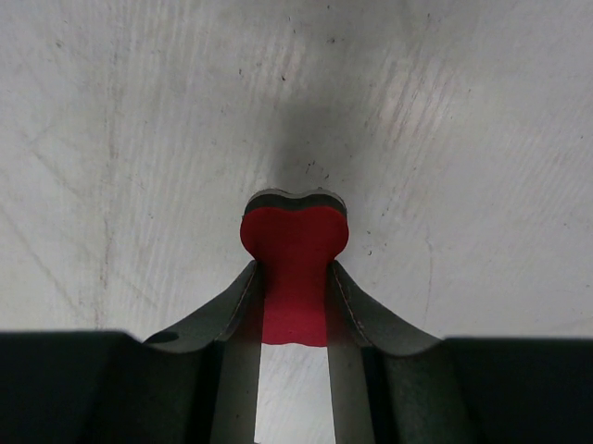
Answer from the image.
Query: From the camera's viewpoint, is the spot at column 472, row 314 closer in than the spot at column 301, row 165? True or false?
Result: False
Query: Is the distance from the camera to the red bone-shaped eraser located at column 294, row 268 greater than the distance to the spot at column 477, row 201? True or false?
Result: False
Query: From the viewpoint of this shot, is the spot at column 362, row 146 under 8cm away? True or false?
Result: False
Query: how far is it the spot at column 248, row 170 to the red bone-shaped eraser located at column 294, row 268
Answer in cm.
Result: 5.6cm
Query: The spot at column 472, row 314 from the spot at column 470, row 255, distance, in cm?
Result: 3.7cm
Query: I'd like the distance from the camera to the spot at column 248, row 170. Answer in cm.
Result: 17.0cm
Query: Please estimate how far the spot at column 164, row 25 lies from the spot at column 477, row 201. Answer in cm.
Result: 15.6cm
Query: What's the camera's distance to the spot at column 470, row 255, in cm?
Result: 17.9cm
